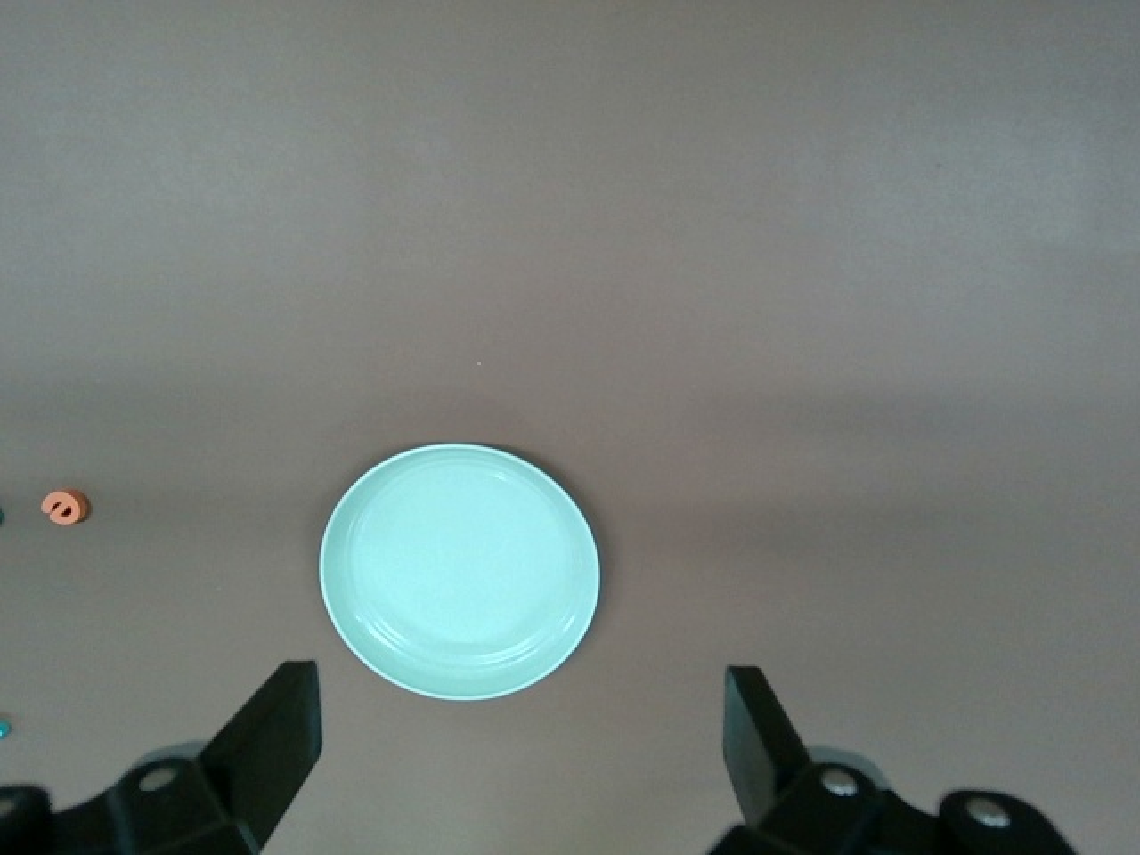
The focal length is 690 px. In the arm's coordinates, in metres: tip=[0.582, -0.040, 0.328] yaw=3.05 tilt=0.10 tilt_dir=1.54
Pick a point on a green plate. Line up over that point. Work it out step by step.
Green plate: at (462, 570)
Spot straight below the gripper: (550, 416)
Offset right in the picture ≈ -0.068 m
Offset up in the picture ≈ -0.115 m
Picture right, in the arm's axes = (cos(yaw), sin(yaw)) = (cos(3.05), sin(3.05)) = (-0.996, 0.091)
Picture up, in the arm's axes = (-sin(yaw), cos(yaw)) = (-0.091, -0.996)
Move = offset right × picture right + offset up × picture up = -0.068 × (-0.996, 0.091) + (-0.115) × (-0.091, -0.996) = (0.078, 0.108) m
New position = tip + move = (0.582, -0.040) + (0.078, 0.108) = (0.660, 0.068) m
Distance to move = √(0.078² + 0.108²) = 0.133 m
Lined up already (within 0.02 m)? 0.133 ≥ 0.02, so no
